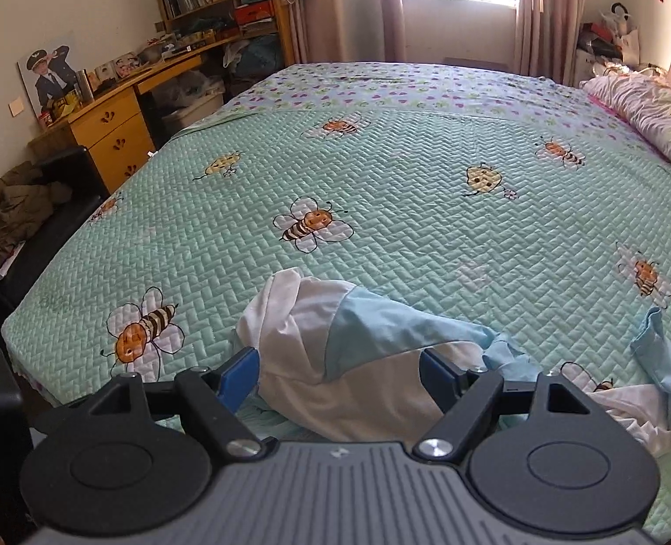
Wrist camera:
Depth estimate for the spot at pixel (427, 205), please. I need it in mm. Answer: 521 millimeters
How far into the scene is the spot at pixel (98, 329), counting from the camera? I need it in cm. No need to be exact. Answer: 41 centimeters
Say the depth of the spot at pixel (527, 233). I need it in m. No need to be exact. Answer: 0.45 meters
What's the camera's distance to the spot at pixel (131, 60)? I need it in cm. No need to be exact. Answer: 153 centimeters
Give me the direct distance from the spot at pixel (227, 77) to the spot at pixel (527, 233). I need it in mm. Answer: 2288 millimeters
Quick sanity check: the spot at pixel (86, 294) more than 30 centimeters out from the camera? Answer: yes
